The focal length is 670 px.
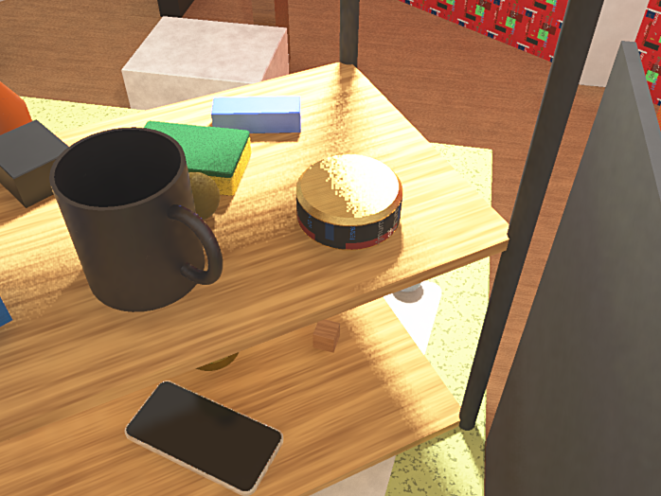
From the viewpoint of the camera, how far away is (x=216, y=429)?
2.350 ft

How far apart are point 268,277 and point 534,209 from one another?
0.207 metres

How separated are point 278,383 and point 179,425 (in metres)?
0.119

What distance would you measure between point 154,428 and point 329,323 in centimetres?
22.7

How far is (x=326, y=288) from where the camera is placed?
49.6 cm

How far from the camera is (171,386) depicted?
0.753m

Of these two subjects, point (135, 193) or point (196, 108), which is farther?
point (196, 108)

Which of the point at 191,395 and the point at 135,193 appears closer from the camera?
the point at 135,193

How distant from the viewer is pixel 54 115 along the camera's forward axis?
45.64 inches

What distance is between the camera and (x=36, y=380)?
0.440 m

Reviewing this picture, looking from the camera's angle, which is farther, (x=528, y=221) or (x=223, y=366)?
(x=223, y=366)

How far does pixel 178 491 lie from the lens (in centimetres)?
67.7

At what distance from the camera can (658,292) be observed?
0.671m

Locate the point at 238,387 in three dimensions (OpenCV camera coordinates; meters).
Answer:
(-0.105, 0.159, 0.762)

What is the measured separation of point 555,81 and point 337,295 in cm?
20.9

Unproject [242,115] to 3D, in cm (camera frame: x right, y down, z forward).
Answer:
(-8.1, -12.3, 61.5)

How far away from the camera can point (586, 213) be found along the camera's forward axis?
1007 millimetres
